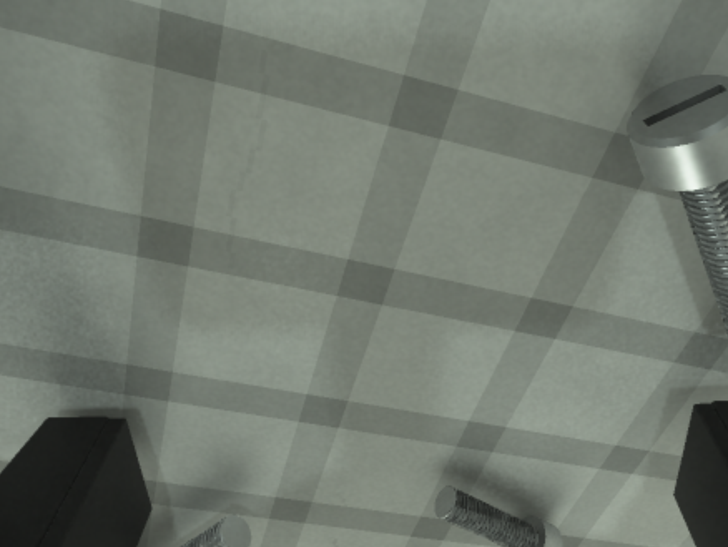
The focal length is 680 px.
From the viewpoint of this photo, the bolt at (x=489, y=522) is 10.4 cm away.
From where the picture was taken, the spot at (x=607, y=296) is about 8.4 cm away.
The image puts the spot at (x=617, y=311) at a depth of 8.6 cm.
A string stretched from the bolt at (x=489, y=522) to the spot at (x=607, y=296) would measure 4.2 cm.
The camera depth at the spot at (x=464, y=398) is 9.5 cm.
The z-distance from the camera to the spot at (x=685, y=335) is 8.8 cm.
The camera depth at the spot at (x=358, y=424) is 9.9 cm.
